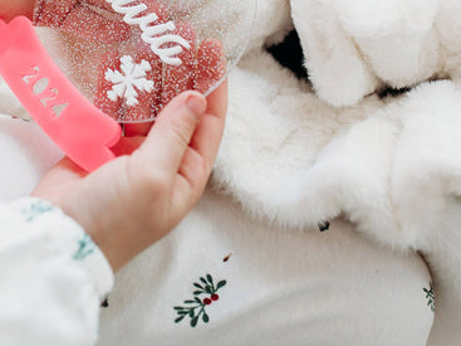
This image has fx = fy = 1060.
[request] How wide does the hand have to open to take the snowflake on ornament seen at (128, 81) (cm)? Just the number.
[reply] 2
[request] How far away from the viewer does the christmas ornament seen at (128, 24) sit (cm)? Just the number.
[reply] 38
